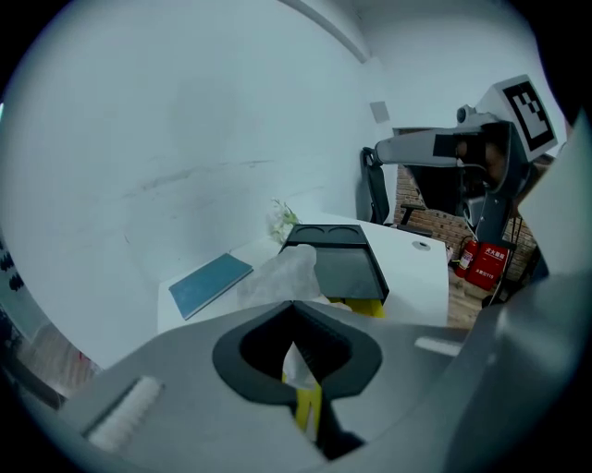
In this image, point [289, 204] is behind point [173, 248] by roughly 0.277 metres.
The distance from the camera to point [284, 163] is 0.553 metres.
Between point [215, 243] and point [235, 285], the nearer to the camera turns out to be point [235, 285].
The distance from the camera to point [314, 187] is 0.716 metres.
